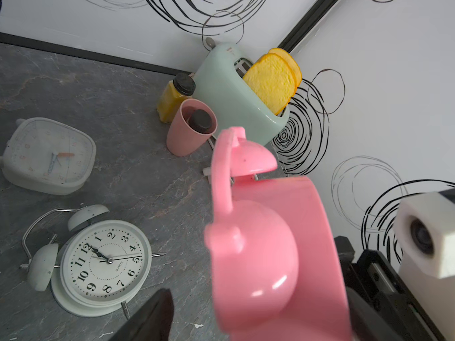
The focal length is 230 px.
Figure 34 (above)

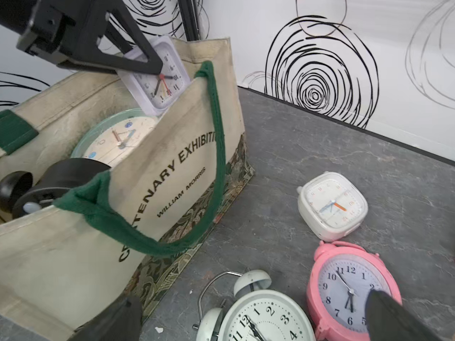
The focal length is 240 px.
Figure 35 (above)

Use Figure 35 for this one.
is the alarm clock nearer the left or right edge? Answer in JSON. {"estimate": "right"}
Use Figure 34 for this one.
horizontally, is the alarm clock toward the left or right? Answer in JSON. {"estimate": "left"}
